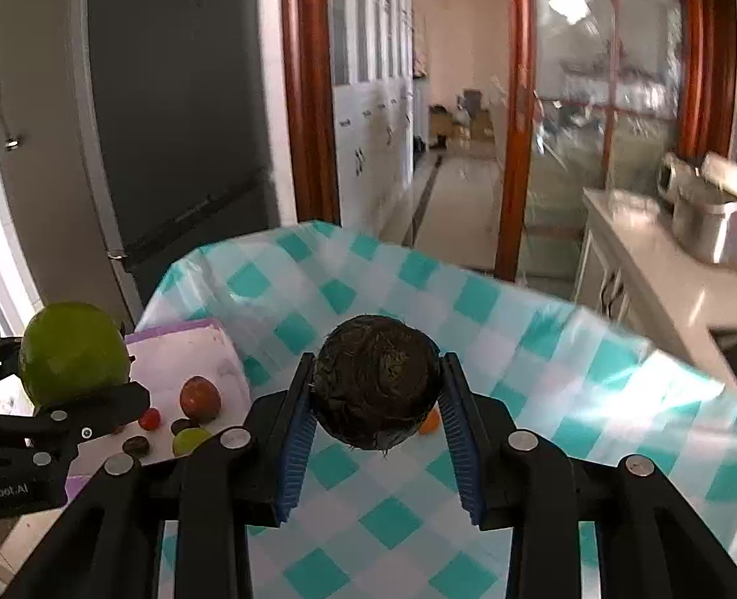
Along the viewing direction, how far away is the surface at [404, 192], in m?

3.395 m, roughly.

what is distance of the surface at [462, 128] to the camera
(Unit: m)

The depth is 5.192 m.

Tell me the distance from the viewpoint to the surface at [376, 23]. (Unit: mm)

Maybe 1952 mm.

